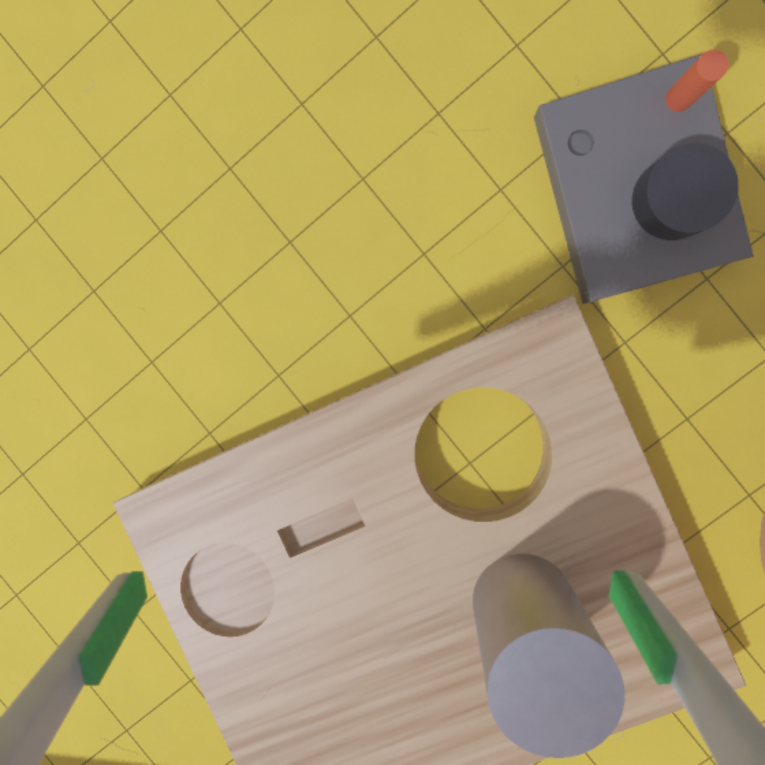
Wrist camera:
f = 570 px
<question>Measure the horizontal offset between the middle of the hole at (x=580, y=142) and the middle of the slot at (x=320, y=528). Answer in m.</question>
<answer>0.156</answer>
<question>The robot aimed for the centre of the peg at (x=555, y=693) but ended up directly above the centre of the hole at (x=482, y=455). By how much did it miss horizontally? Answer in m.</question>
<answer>0.052</answer>
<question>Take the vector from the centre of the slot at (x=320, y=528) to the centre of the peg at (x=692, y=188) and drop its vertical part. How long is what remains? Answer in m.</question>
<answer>0.161</answer>
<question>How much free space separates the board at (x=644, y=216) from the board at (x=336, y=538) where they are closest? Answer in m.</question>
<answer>0.005</answer>
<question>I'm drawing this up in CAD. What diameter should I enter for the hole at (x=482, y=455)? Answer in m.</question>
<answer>0.046</answer>
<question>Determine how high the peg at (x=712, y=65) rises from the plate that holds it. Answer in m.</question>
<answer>0.022</answer>
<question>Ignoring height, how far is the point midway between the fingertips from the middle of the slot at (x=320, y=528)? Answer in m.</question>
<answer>0.033</answer>
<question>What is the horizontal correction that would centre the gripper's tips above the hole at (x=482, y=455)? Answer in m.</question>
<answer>0.029</answer>
